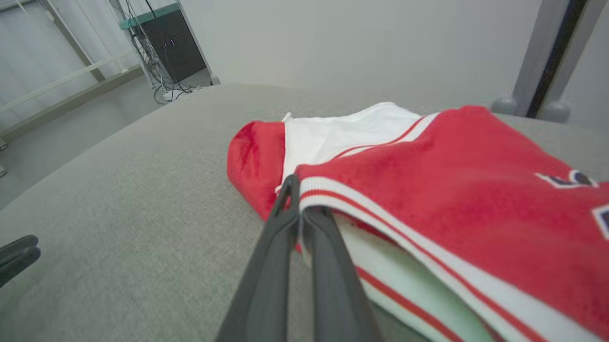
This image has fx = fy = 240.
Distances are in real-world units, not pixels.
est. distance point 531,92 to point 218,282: 56.4 cm
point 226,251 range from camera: 16.5 cm
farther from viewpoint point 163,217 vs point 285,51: point 285,51
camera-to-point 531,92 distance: 39.6 cm
